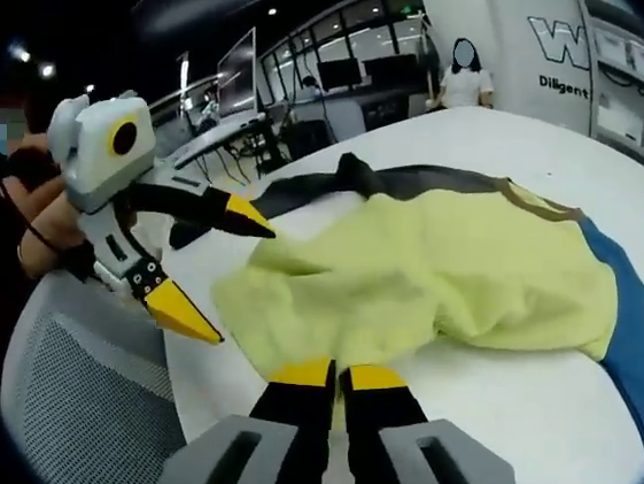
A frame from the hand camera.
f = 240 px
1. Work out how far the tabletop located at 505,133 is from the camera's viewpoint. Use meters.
I'd say 0.452 m.
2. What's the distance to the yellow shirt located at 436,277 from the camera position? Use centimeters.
Its depth is about 18.5 cm.
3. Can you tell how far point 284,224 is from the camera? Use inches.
13.2 in.
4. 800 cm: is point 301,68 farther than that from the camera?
nope
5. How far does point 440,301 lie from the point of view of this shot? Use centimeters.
It's roughly 15.8 cm from the lens.
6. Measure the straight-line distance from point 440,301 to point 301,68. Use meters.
About 5.729 m.
